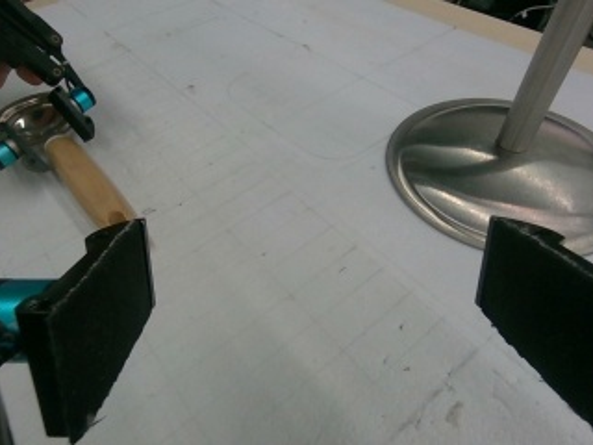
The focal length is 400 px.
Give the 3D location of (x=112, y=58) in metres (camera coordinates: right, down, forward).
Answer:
(-0.181, -0.161, 0.383)

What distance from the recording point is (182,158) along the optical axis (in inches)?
11.06

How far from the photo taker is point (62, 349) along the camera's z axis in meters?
0.063

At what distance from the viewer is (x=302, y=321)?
19.8 cm

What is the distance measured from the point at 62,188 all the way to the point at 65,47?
0.737 feet

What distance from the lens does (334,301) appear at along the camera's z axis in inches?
8.06

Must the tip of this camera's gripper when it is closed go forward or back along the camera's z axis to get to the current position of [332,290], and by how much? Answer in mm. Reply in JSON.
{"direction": "forward", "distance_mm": 96}

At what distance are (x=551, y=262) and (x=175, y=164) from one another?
245mm

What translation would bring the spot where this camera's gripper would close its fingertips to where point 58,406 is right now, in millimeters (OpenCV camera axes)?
(-40, 24, -50)

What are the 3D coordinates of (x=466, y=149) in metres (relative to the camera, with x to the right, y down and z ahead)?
(0.109, -0.047, 0.266)

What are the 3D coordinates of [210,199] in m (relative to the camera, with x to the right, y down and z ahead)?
(-0.055, -0.015, 0.255)

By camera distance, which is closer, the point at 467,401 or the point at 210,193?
the point at 467,401

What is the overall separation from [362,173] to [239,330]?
131 millimetres

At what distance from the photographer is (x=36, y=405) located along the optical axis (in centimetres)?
17.4

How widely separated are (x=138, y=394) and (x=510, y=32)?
429 millimetres

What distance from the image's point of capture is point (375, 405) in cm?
17.2

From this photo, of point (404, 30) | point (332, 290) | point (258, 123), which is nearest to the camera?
point (332, 290)

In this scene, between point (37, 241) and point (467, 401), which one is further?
point (37, 241)

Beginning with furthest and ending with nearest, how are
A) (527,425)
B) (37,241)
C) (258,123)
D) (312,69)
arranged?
(312,69) → (258,123) → (37,241) → (527,425)

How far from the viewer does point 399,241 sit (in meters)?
0.228

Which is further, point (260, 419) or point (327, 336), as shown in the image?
point (327, 336)

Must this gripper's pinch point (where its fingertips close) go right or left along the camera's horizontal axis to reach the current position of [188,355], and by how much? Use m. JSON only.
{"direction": "left", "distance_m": 0.053}

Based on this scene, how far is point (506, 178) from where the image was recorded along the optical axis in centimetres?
24.7

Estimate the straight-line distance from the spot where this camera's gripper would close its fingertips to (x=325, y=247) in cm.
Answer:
11.5

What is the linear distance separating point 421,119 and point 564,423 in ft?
0.660

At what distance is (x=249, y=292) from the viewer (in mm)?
209

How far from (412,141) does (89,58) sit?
12.64 inches
